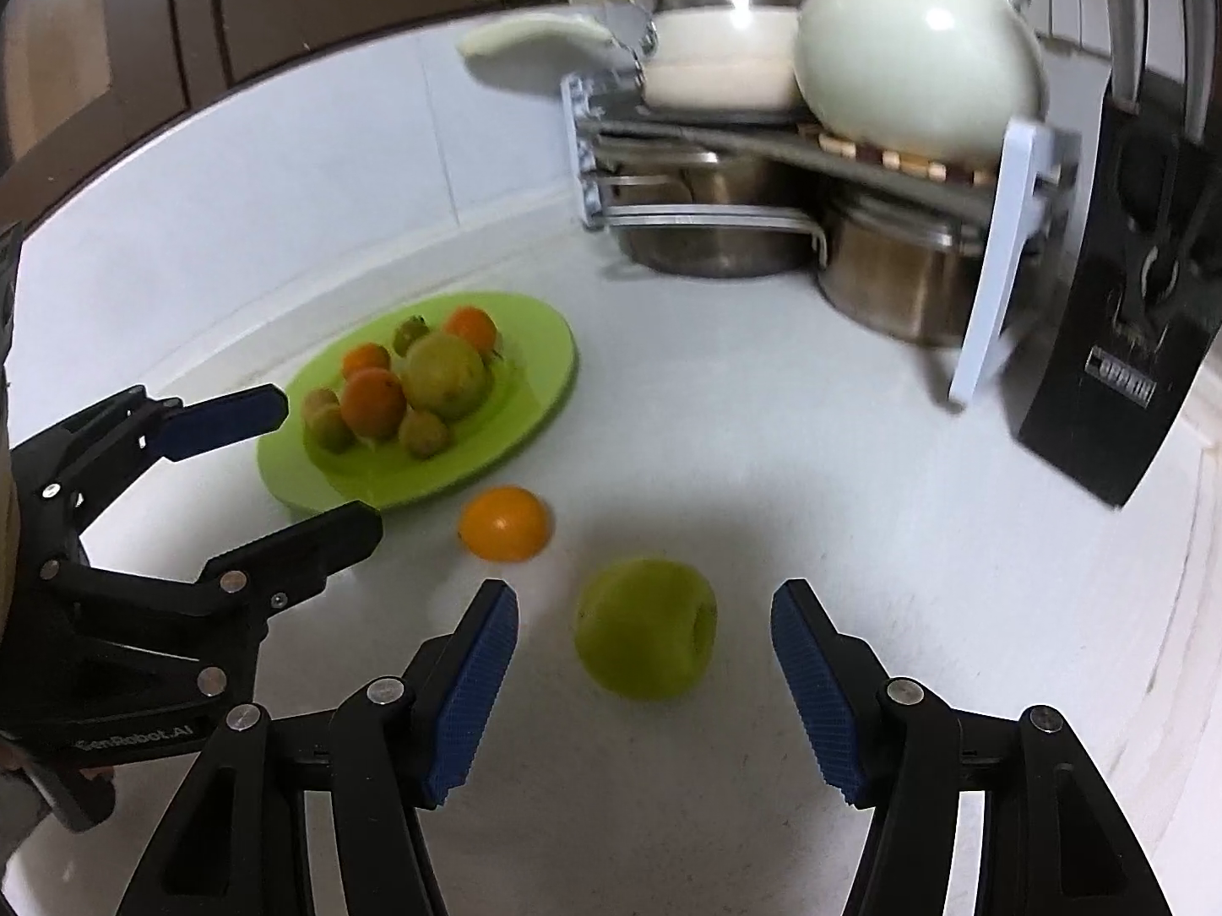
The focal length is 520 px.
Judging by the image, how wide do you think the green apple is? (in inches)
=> 1.8 inches
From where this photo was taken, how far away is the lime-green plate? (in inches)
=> 11.9 inches
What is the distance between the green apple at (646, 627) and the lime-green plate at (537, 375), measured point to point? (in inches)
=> 7.6 inches
